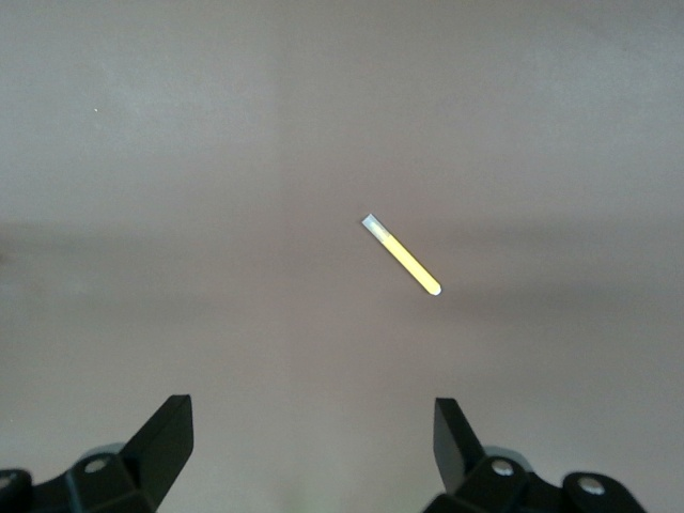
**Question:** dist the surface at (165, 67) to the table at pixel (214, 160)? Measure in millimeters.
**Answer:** Around 115 mm, point to point.

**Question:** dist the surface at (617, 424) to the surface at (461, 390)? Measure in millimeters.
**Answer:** Around 227 mm, point to point.

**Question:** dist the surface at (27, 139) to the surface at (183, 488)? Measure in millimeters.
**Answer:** Around 530 mm, point to point.

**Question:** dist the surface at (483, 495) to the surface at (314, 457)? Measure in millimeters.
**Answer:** Around 565 mm, point to point.

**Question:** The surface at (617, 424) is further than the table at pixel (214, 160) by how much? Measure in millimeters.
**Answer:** Close to 79 mm.

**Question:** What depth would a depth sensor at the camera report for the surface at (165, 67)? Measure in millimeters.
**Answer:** 467 mm from the camera.

